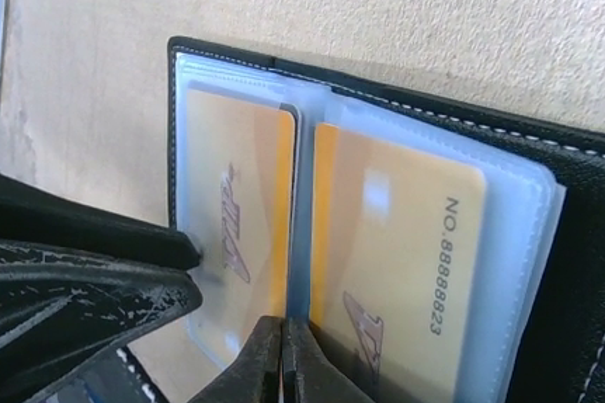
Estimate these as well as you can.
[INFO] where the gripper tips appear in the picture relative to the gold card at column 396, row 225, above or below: below
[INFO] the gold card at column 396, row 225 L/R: right
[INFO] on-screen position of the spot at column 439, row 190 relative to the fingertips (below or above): above
